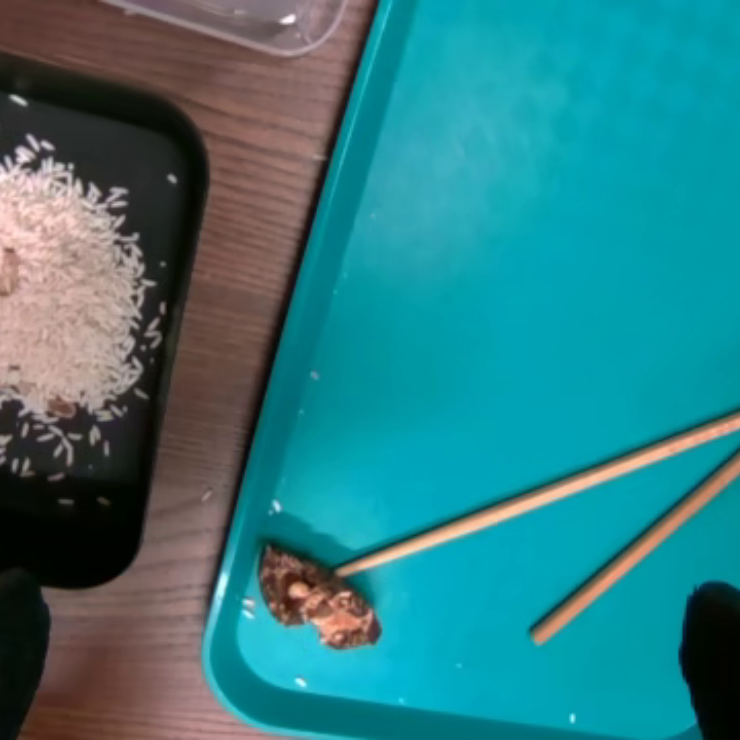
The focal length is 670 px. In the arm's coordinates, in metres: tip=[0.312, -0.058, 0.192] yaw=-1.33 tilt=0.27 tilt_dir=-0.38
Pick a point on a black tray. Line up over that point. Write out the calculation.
Black tray: pixel (48, 527)
Spot straight below the gripper: (291, 348)
Offset right in the image ≈ -0.103 m
Offset up in the image ≈ -0.078 m
Image right, in the arm's axes = (cos(yaw), sin(yaw)) = (cos(-1.33), sin(-1.33)) = (0.238, -0.971)
Image up, in the arm's axes = (-sin(yaw), cos(yaw)) = (0.971, 0.238)
Move = offset right × image right + offset up × image up = -0.103 × (0.238, -0.971) + (-0.078) × (0.971, 0.238) = (-0.100, 0.081) m
Target = tip + move = (0.312, -0.058) + (-0.100, 0.081) = (0.212, 0.023) m
Length of the move = √((-0.100)² + 0.081²) = 0.129 m
Lined up already (within 0.02 m)? 0.129 ≥ 0.02, so no
